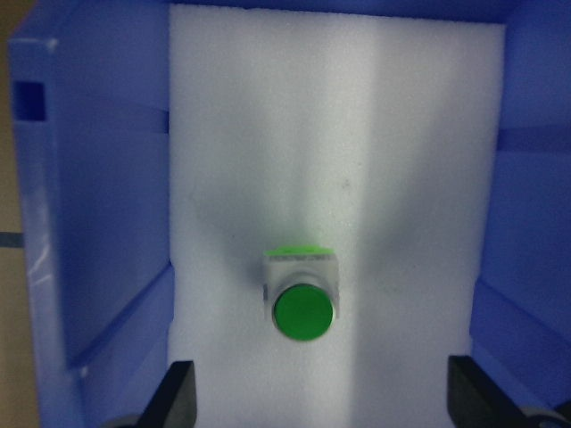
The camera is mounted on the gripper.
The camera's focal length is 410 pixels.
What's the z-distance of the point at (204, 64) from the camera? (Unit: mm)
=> The estimated depth of the point at (204, 64) from the camera is 230 millimeters.
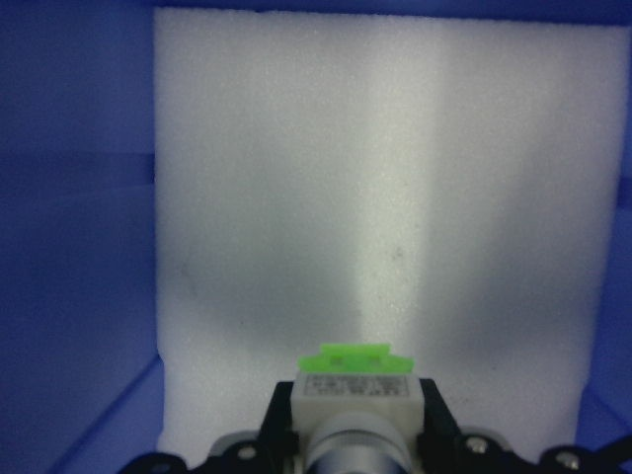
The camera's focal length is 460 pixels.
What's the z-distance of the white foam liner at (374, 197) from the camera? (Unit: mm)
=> The estimated depth of the white foam liner at (374, 197) from the camera is 192 millimeters.
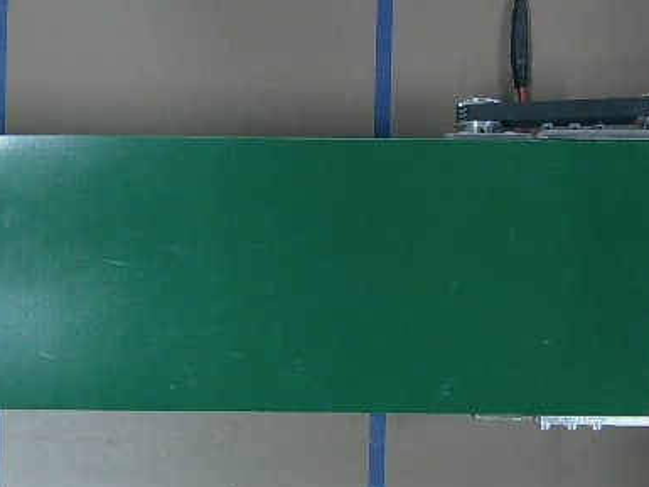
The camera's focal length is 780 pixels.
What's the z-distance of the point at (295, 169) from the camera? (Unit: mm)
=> The estimated depth of the point at (295, 169) from the camera is 420 millimeters.
